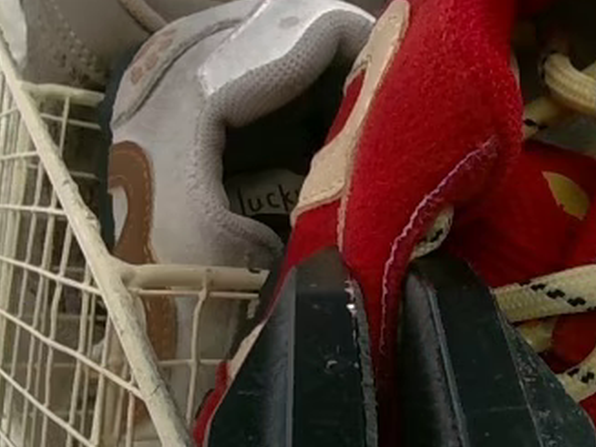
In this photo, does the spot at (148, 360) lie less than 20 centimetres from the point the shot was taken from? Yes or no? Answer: yes
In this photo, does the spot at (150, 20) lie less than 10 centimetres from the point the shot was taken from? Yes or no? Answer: no
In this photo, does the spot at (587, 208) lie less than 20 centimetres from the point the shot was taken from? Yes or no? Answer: yes
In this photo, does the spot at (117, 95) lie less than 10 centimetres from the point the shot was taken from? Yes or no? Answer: no
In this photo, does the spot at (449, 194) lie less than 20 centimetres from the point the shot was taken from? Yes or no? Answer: yes
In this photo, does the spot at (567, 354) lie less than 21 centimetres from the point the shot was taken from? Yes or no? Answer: yes
